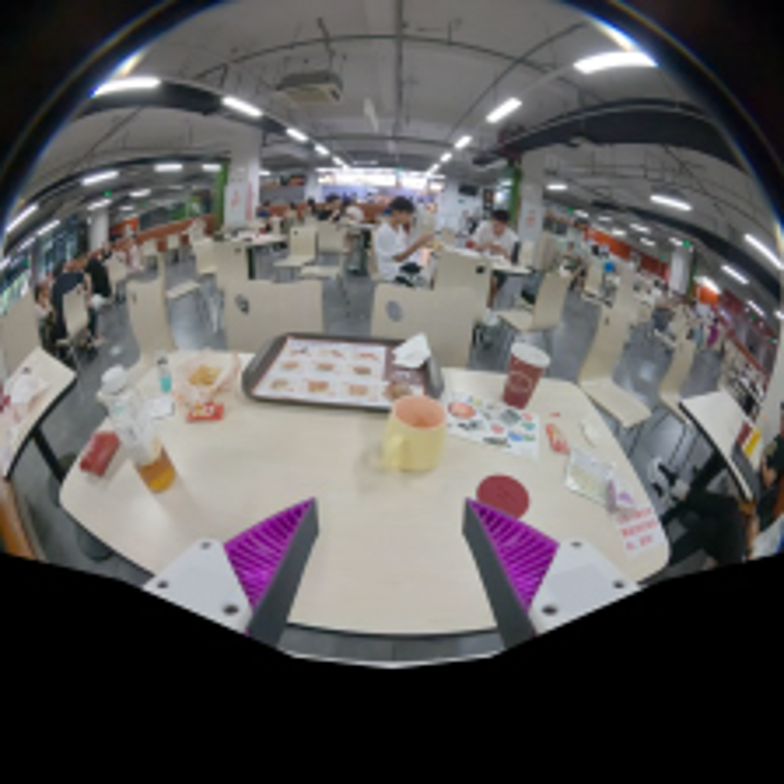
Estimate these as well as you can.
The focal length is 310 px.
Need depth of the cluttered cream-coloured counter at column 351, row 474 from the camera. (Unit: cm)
Around 46.1 centimeters.
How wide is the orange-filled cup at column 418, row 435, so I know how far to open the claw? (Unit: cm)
The orange-filled cup at column 418, row 435: about 8.2 centimeters.
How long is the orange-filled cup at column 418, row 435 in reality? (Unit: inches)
Probably 4.6 inches.
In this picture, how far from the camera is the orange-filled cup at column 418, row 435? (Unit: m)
Approximately 0.431 meters.
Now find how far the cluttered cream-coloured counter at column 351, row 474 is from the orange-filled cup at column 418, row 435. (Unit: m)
Somewhere around 0.123 meters.
